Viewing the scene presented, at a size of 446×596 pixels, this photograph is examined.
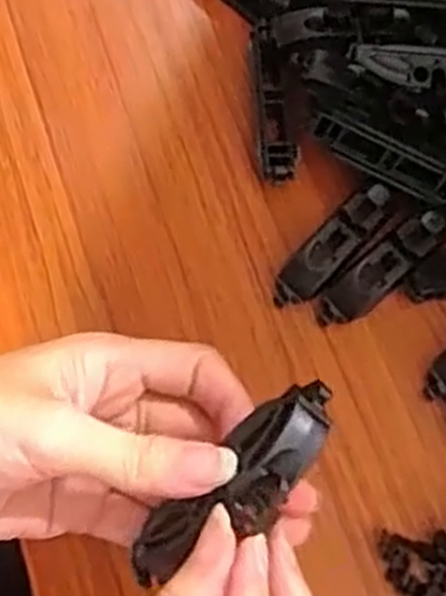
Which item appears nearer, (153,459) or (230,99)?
(153,459)

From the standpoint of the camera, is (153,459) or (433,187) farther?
(433,187)

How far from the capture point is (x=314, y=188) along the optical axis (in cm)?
38.0

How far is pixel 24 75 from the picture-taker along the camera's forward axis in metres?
0.385

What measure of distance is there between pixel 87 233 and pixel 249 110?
0.096 meters

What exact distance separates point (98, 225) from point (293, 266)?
0.086 m

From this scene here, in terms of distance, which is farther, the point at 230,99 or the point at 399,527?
the point at 230,99

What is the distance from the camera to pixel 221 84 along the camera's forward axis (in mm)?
396

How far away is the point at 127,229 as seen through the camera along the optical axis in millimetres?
370

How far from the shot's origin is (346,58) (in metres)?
0.361

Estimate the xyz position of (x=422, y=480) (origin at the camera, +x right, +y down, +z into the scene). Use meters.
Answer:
(0.079, 0.070, 0.363)

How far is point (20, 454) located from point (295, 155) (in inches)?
7.06

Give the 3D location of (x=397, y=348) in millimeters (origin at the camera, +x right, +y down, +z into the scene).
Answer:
(73, 19, 375)

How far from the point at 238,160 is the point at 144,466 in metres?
0.163

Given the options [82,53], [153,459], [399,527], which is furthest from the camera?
[82,53]

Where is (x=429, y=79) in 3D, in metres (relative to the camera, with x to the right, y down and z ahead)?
(0.091, -0.096, 0.368)

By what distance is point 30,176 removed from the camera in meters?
0.373

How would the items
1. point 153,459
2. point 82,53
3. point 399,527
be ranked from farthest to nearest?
point 82,53 → point 399,527 → point 153,459

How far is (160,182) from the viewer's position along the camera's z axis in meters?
0.379

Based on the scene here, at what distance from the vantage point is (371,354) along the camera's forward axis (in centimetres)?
37.3

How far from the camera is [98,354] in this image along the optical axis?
0.936ft

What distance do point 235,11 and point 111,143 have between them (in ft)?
0.298

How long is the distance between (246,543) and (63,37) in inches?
9.71
